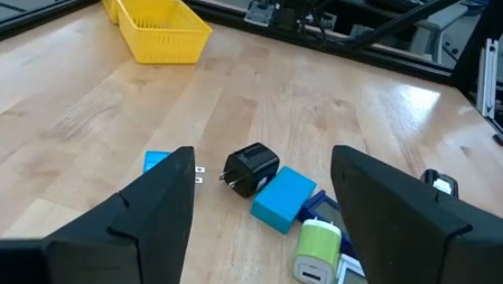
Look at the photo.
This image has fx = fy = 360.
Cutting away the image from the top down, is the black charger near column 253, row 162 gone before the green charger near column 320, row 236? yes
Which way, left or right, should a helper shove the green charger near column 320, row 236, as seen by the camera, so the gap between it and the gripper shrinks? left
